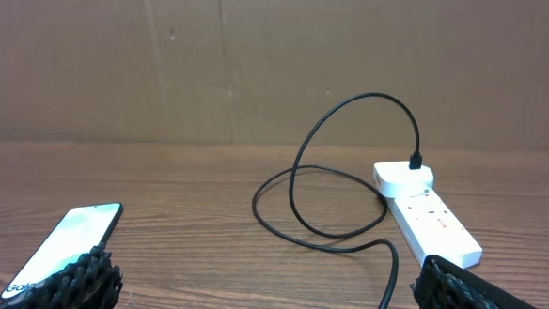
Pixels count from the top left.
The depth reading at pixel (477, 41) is 51.2 centimetres.
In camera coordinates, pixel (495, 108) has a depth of 55.5 centimetres.
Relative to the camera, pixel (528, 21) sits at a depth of 49.0 centimetres.
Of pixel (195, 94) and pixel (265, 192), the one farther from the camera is pixel (195, 94).
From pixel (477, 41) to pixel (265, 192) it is 43.5 centimetres.
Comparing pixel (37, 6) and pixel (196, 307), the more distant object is pixel (37, 6).
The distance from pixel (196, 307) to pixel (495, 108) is 59.5 centimetres.
